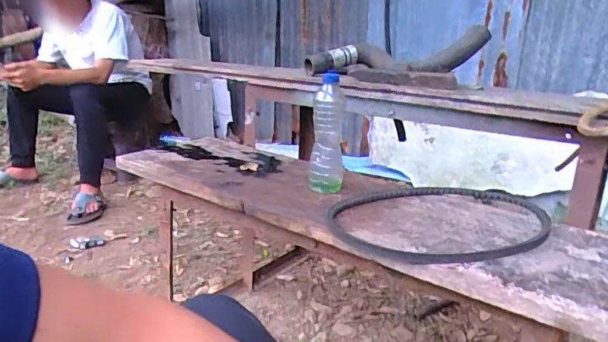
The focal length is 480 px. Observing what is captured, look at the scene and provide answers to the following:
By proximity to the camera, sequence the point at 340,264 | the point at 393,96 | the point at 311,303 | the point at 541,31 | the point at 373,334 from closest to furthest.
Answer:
the point at 393,96 → the point at 373,334 → the point at 311,303 → the point at 340,264 → the point at 541,31

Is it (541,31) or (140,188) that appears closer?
(541,31)

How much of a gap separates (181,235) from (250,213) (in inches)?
39.93

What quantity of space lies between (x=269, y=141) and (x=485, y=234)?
2.252m

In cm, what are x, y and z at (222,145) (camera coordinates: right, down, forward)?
(-20.0, -6.3, 115.8)

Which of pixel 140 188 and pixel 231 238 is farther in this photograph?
pixel 140 188

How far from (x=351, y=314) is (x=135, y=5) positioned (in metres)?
1.479

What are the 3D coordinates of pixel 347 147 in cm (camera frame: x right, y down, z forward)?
(24.2, -13.5, 269.0)

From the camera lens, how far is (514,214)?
86.4 centimetres

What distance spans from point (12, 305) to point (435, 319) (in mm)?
1259

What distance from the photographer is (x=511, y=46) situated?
184.7 centimetres

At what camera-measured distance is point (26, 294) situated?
0.212m

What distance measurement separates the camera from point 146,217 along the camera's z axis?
6.027ft

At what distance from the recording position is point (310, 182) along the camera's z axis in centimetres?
93.7

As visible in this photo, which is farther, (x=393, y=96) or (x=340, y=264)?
(x=340, y=264)

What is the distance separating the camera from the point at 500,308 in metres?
0.636

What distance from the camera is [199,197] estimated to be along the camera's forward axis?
0.957 meters

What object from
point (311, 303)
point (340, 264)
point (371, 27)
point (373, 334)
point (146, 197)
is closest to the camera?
point (373, 334)

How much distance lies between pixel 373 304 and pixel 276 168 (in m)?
0.549

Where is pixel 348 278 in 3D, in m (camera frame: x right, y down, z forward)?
(0.142, 0.343, 1.531)

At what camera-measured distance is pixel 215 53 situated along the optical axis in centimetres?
271.9

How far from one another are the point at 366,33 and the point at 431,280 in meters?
2.293

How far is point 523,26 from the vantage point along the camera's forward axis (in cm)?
177.3
